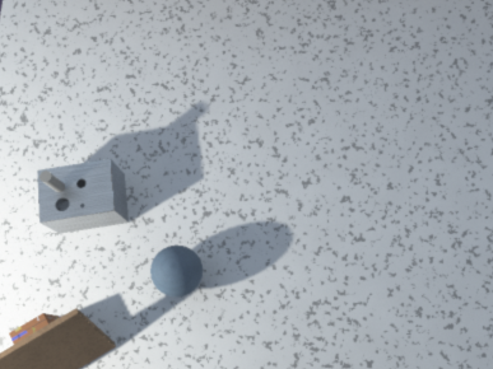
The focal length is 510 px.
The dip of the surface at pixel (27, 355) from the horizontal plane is 60°.
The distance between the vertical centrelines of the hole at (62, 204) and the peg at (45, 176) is 2.5 centimetres.
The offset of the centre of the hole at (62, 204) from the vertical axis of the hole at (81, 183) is 3.6 centimetres.
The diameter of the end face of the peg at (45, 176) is 1.5 centimetres.
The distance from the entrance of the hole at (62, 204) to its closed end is 1.4 centimetres.
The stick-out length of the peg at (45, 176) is 4.0 centimetres.
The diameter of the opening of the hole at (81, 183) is 1.3 centimetres.
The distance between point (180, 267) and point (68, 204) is 18.3 centimetres.
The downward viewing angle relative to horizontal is 70°.
